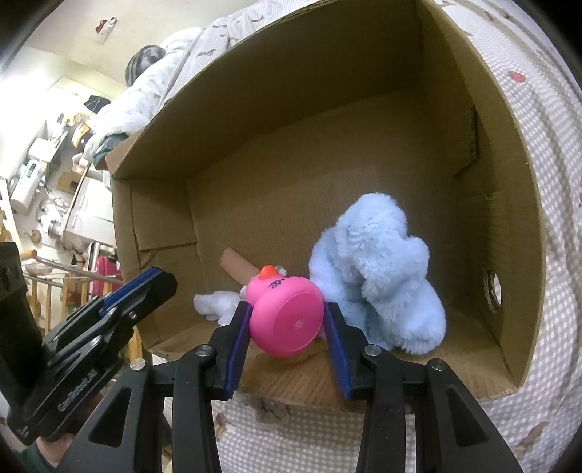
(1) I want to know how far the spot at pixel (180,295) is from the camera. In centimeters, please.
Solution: Roughly 22.3 centimeters.
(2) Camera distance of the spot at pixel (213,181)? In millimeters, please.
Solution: Roughly 227 millimeters.
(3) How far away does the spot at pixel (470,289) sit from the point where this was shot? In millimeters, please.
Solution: Roughly 112 millimeters.
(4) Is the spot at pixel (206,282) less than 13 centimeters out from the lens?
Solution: No.
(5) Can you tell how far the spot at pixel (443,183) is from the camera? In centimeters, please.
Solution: Roughly 12.2 centimeters.
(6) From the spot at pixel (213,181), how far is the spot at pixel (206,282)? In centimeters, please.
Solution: Roughly 11.7 centimeters.
